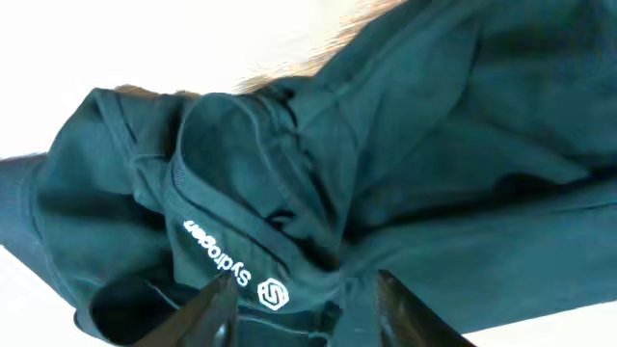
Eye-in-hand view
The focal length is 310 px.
(1) Test: the white printed logo width greater than 1.1 inches? True or false?
Solution: false
(2) Checking: how far is the white printed logo from my camera right now?
Solution: roughly 6.8 inches
